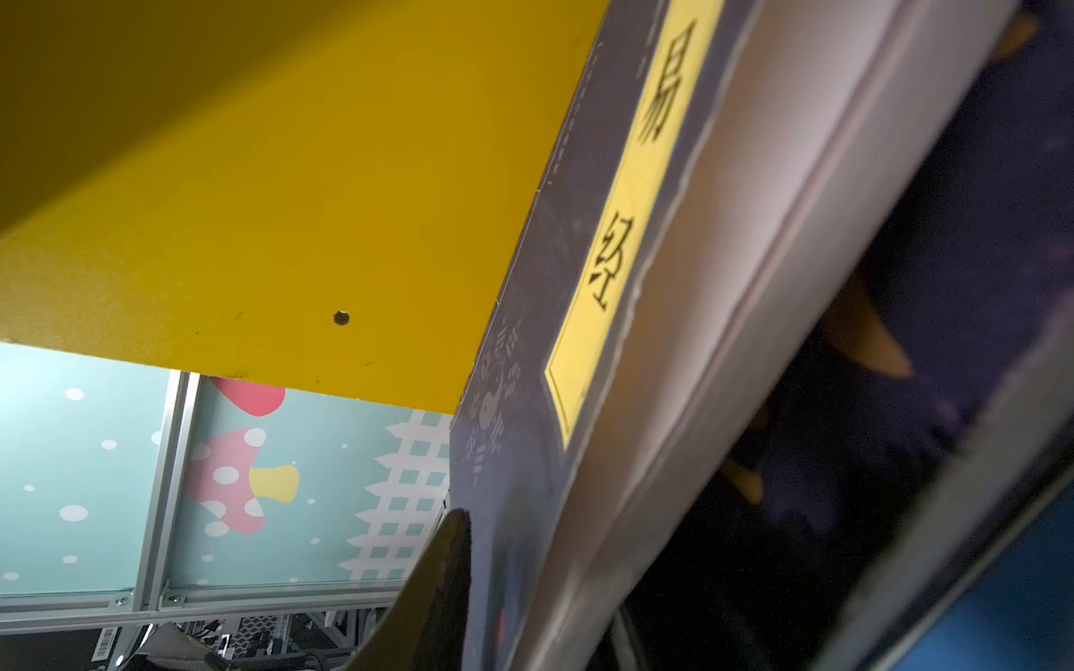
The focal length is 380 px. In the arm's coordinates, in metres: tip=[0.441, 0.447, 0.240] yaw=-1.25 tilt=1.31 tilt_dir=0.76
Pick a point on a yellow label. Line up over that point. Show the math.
Yellow label: at (572, 385)
Where the gripper would land: (524, 535)
Gap right in the image ≈ 0.033 m
Gap up in the image ≈ 0.023 m
Image right, in the arm's axes = (cos(yaw), sin(yaw)) = (cos(-1.25), sin(-1.25)) = (0.315, -0.949)
Image up, in the arm's axes = (-sin(yaw), cos(yaw)) = (0.949, 0.315)
Move = gap right × image right + gap up × image up = 0.033 × (0.315, -0.949) + 0.023 × (0.949, 0.315) = (0.032, -0.024) m
Target = tip + move = (0.441, 0.447) + (0.032, -0.024) = (0.473, 0.423) m
Length of the move = √(0.032² + (-0.024)²) = 0.040 m
Lined up before moving (within 0.02 m)? 0.040 ≥ 0.02, so no
